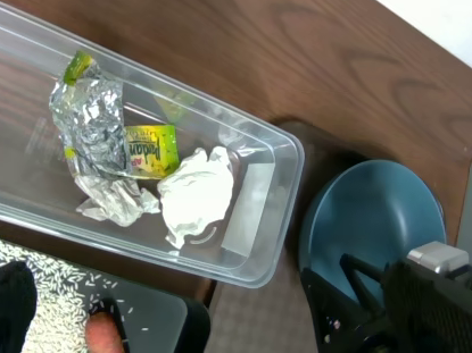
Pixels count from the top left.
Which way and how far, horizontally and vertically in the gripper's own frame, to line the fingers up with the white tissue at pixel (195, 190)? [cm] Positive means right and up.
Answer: [-1, -12]
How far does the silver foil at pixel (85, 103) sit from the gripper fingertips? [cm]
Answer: 21
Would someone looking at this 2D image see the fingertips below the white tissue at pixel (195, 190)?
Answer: yes
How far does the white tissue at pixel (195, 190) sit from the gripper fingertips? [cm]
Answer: 26
